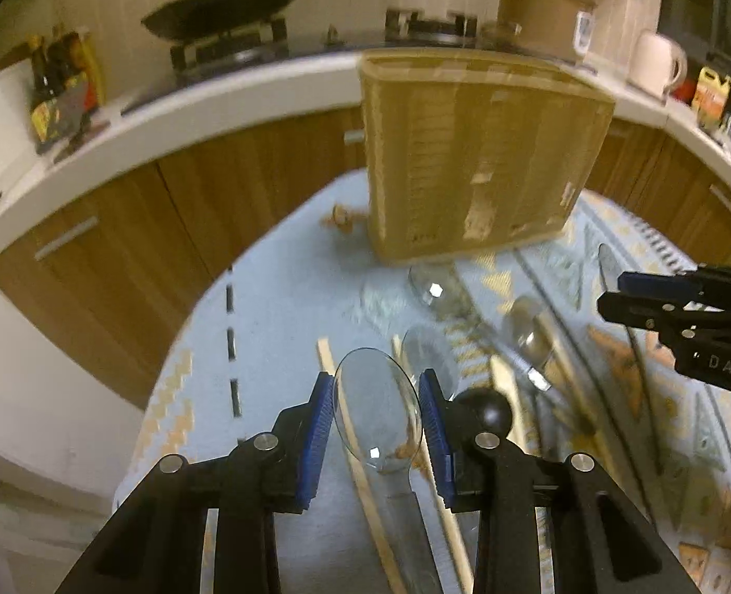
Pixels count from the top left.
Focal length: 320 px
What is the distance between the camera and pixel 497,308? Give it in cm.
Roughly 21.6cm.

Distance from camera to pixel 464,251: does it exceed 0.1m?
Yes

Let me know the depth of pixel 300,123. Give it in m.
Looks like 0.324m.

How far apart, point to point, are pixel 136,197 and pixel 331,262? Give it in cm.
~28.2cm

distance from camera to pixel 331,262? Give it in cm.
I'd say 25.1cm.

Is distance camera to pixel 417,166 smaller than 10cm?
No

